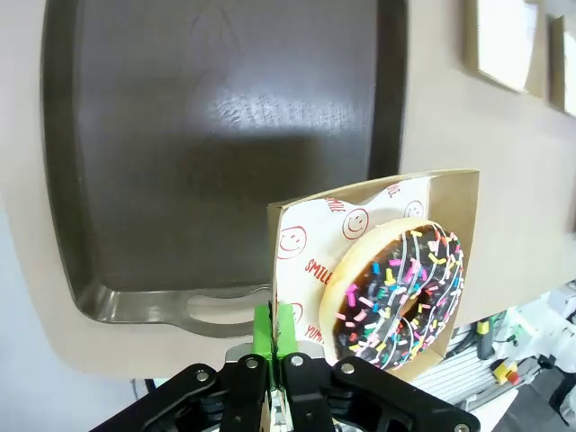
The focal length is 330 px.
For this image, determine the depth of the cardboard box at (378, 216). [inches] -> Approximately 6.6 in.
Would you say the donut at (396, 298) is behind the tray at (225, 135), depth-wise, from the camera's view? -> nope
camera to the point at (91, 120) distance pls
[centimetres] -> It's 21.7 cm away.
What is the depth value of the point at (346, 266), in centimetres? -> 15.8 cm or so.
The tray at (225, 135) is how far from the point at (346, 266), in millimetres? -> roughly 150 mm
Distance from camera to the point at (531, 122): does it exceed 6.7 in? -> yep
